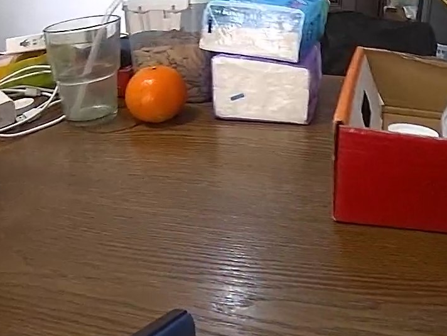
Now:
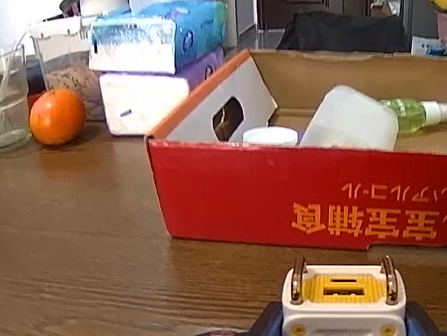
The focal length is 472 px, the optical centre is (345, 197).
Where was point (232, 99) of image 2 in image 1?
[364, 93]
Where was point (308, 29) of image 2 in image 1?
[337, 28]
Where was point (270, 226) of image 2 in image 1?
[442, 214]
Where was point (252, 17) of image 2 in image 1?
hidden
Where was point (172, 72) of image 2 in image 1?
[295, 61]
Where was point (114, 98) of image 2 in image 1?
[226, 80]
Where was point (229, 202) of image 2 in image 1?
[409, 190]
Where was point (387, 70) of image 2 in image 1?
out of view
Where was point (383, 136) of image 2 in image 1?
out of view
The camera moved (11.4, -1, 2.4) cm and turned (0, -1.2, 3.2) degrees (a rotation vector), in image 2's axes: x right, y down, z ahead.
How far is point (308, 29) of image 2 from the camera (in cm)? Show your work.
In image 1: (337, 28)
Lens distortion: too large to triangulate
Estimated depth ≈ 168.8 cm
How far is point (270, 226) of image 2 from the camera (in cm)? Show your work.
In image 1: (442, 214)
Lens distortion: small
Corrected for the turn = (442, 214) rotated by (0, 1.2, -3.2) degrees = (453, 208)
Shift in x = 453 - 270 = 183 px
Pixels from centre = 453 - 345 = 108 px
Depth = (focal length · move right - pixels from centre · move ahead) / shift = (472 · 11.4 - 108 · 2.4) / 183 = (5380.8 - 259.2) / 183 = 5121.6 / 183 = 28.0 cm
